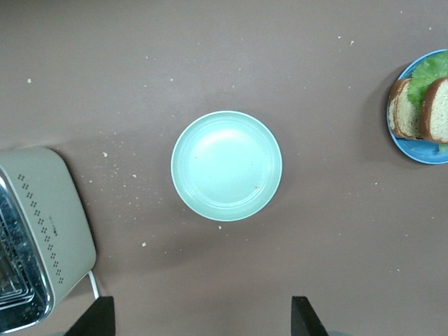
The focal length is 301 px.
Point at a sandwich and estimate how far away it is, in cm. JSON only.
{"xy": [436, 108], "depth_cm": 47.4}
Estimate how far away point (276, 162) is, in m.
0.547
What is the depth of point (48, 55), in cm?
51.7
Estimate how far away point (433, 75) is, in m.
0.500
